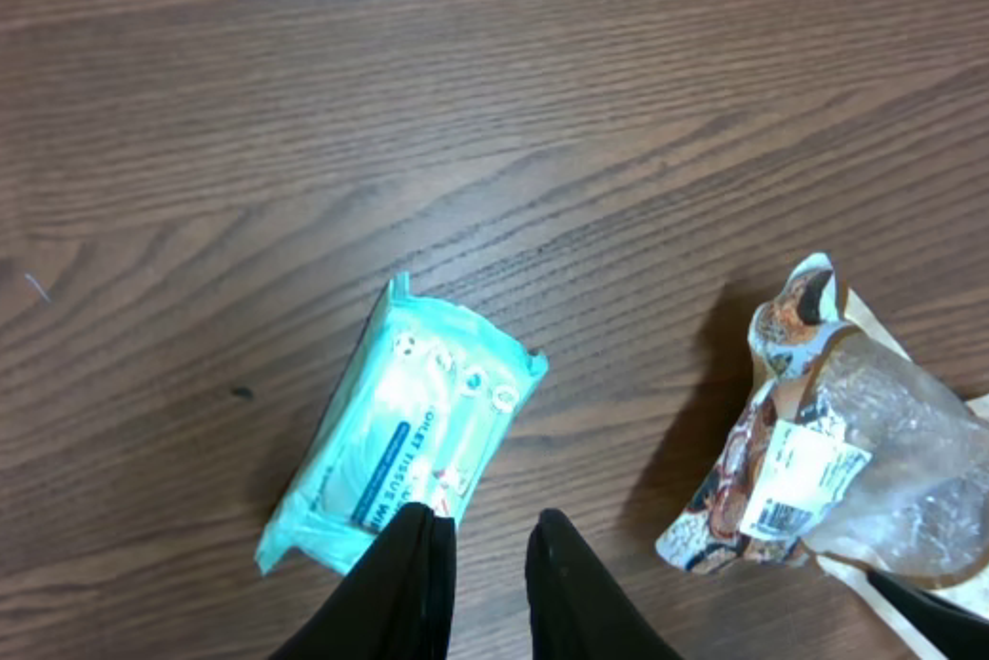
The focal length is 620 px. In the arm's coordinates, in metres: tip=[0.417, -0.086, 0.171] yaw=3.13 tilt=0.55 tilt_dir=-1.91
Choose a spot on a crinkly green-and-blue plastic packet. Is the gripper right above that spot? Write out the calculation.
Crinkly green-and-blue plastic packet: at (440, 377)
Spot straight below the gripper: (403, 427)
Error right in the image ≈ 0.015 m
Error up in the image ≈ 0.019 m
Image right, in the arm's axes = (cos(yaw), sin(yaw)) = (cos(3.13), sin(3.13)) = (-1.000, 0.012)
Image up, in the arm's axes = (-sin(yaw), cos(yaw)) = (-0.012, -1.000)
Move = error right × image right + error up × image up = 0.015 × (-1.000, 0.012) + 0.019 × (-0.012, -1.000) = (-0.015, -0.019) m
New position = tip + move = (0.417, -0.086) + (-0.015, -0.019) = (0.402, -0.105) m
Length of the move = √((-0.015)² + (-0.019)²) = 0.024 m
Lined up (within 0.02 m)? 0.024 ≥ 0.02, so no
